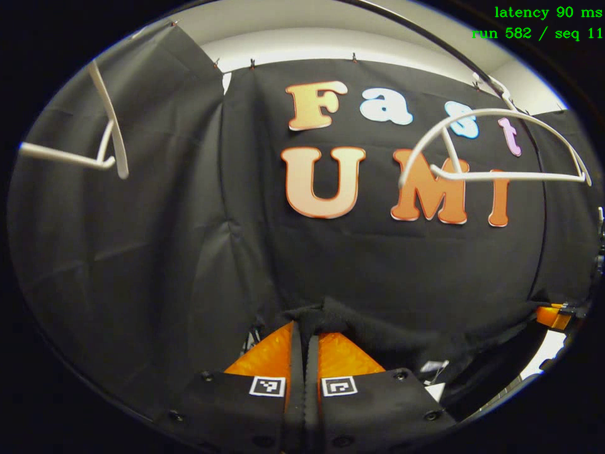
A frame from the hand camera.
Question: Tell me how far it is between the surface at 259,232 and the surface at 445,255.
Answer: about 31.7 in

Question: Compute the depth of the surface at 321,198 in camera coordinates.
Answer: about 29.6 in

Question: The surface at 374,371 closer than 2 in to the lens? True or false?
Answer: false

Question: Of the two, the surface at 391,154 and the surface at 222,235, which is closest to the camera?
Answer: the surface at 391,154

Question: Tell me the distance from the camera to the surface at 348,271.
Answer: about 30.0 in

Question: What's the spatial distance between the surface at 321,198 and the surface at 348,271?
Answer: about 13.3 in

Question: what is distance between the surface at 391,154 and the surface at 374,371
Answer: about 31.2 in

